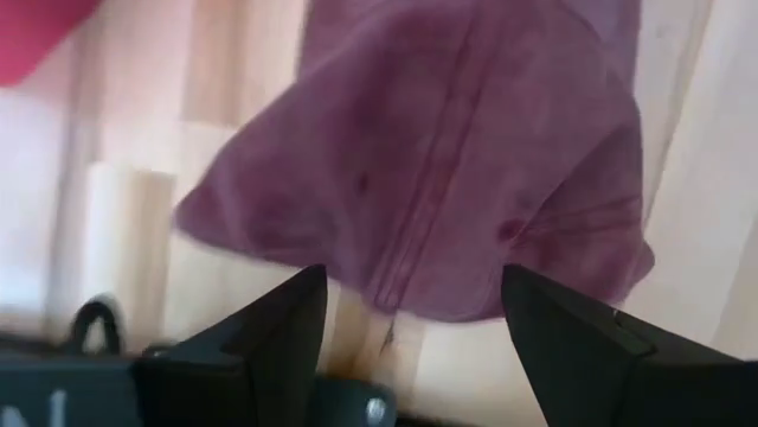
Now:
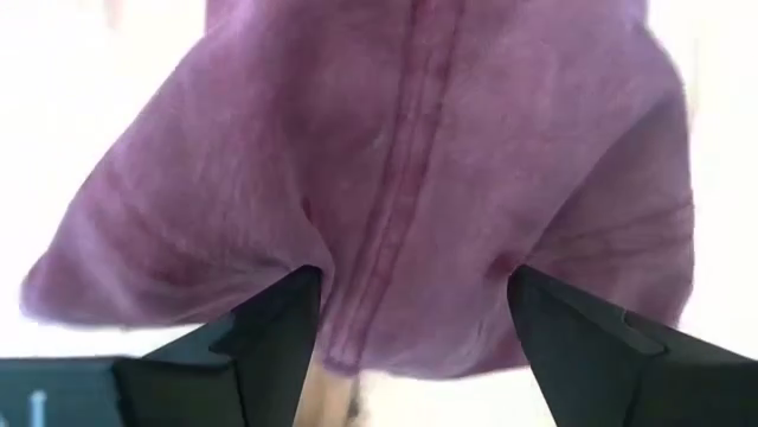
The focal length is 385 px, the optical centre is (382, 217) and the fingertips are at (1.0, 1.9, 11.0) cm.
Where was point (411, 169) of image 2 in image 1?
[445, 164]
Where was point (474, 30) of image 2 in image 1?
[499, 72]
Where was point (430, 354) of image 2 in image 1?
[450, 300]
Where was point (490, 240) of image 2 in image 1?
[501, 212]
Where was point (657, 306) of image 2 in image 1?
[617, 268]
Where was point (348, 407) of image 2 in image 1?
[386, 336]
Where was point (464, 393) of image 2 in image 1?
[472, 334]
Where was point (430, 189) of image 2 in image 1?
[462, 179]
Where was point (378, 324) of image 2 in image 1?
[415, 277]
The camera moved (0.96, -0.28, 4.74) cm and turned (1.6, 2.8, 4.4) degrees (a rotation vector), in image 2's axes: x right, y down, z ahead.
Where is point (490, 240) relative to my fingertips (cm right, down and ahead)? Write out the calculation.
In image 1: (501, 212)
Lens distortion: small, but the shift is too small to rely on once the turn is undone
Depth ~ 10.7 cm
Right of the camera = (x - centre x) * depth / focal length = (490 - 382) * 10.7 / 385 = 3.0 cm
Down from the camera = (y - centre y) * depth / focal length = (240 - 217) * 10.7 / 385 = 0.6 cm
Offset = (right, down, depth) - fingertips = (3.0, 0.6, 10.7) - (1.0, 1.9, 11.0) = (2.0, -1.3, -0.3) cm
Would closing now pinch that exact spot? maybe
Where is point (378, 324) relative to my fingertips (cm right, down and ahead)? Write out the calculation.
In image 1: (415, 277)
Lens distortion: small
With the camera's turn undone = (415, 277) rotated by (-1.6, -2.8, -4.4) degrees = (401, 286)
Parallax in y = 286 - 324 = -38 px
Pixels from centre = 286 - 217 = 69 px
Depth = (focal length * move down - pixels from centre * move ahead) / parallax = (385 * (-0.28) - 69 * 4.74) / (-38) = (-107.8 - 327.06) / (-38) = -434.86 / (-38) = 11.4 cm
Right of the camera = (x - centre x) * depth / focal length = (378 - 382) * 11.4 / 385 = -0.1 cm
Down from the camera = (y - centre y) * depth / focal length = (324 - 217) * 11.4 / 385 = 3.2 cm
Offset = (right, down, depth) - fingertips = (-0.1, 3.2, 11.4) - (1.0, 1.9, 11.0) = (-1.1, 1.3, 0.4) cm
Would closing now pinch that exact spot? maybe
